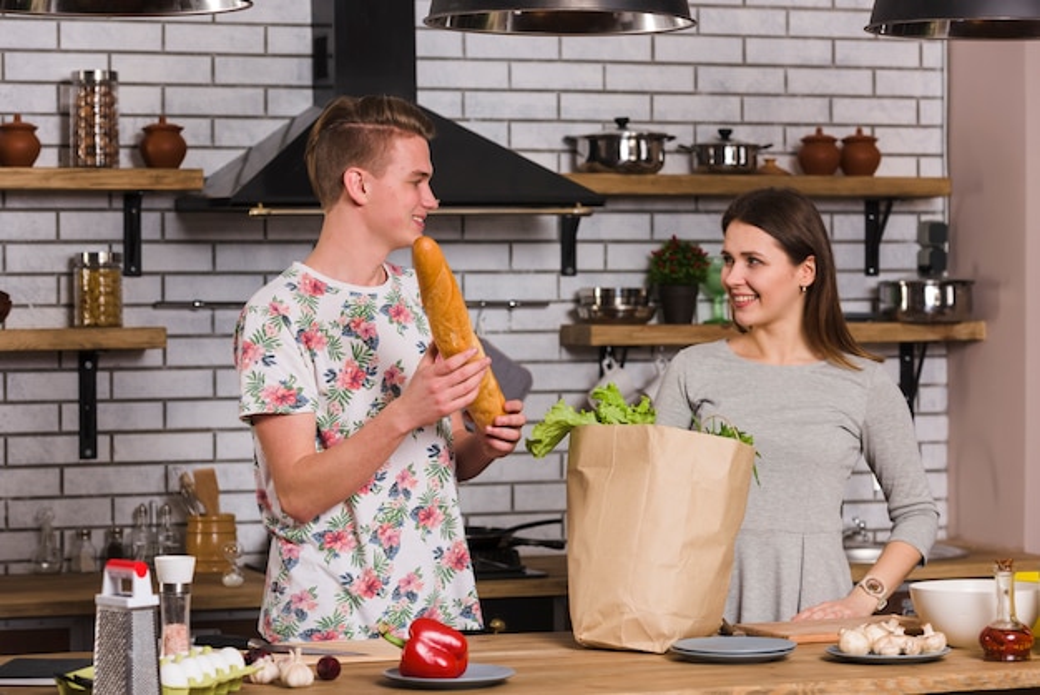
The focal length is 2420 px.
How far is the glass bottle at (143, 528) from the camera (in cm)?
697.1
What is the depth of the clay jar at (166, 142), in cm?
691.8
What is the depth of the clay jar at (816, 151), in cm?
772.5
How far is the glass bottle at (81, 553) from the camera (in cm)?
699.7
